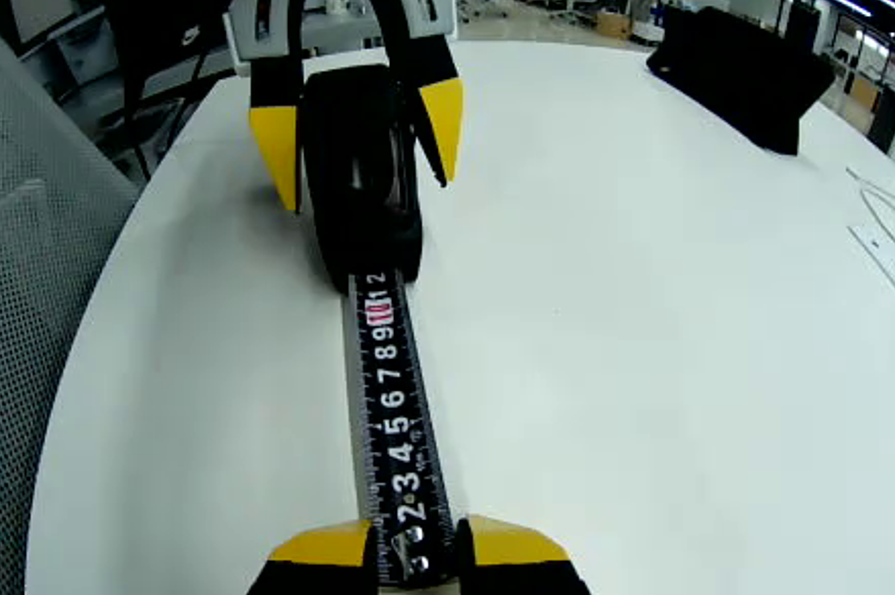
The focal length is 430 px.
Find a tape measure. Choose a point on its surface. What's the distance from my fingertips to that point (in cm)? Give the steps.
Where the fingertips would meet: pixel (419, 516), depth ~ 12.5 cm
Tape measure: pixel (410, 512), depth ~ 12.1 cm
Forward = object depth - fingertip depth = 12.1 - 12.5 = -0.4 cm
Right of the fingertips ~ -0.3 cm
Down from the fingertips ~ -0.3 cm
Straight-line distance = sqrt(forward**2 + right**2 + down**2) = sqrt((-0.4)**2 + (-0.3)**2 + (-0.3)**2) = 0.6 cm
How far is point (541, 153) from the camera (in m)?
0.27
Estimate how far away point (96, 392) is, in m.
0.16
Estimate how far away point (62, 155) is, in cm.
21.9
